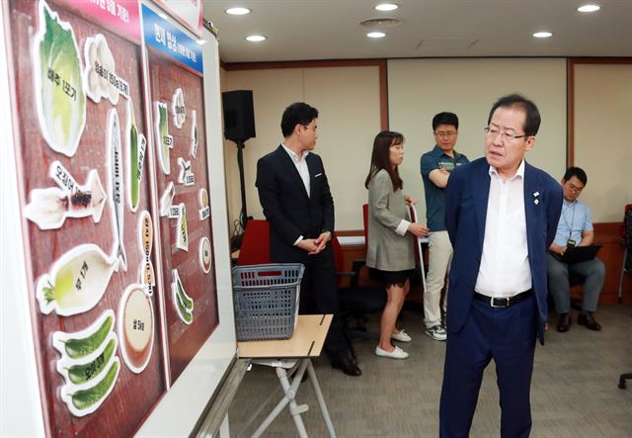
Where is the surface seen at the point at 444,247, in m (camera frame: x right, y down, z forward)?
(0.93, 0.21, 4.19)

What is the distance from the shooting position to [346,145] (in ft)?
18.2

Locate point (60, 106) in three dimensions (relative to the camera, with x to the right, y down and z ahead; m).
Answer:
(-0.37, -0.16, 0.83)

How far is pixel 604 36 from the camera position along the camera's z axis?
4660mm

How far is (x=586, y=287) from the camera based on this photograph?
476 cm

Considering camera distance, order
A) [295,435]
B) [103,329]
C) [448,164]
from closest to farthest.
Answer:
[103,329] < [295,435] < [448,164]

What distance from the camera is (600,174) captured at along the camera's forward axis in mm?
5766

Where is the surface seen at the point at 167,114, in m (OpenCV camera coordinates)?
(-0.34, -0.24, 1.32)

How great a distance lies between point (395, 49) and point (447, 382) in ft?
11.3

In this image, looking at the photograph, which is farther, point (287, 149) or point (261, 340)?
point (287, 149)

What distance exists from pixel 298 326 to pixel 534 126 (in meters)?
1.22

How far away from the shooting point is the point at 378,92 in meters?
5.52

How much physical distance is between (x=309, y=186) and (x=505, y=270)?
148 centimetres

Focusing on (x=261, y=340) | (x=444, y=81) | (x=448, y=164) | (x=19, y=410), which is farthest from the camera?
(x=444, y=81)

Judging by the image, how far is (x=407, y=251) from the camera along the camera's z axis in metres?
3.90

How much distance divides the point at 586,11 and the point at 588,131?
7.05 feet

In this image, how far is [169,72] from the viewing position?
1.34 m

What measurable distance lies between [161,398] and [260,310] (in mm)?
947

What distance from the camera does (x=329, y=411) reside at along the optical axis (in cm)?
322

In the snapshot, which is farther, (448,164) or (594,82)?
(594,82)

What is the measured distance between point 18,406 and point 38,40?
48 cm

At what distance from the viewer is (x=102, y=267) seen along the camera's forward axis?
955 mm

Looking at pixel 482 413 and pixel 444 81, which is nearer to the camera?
pixel 482 413
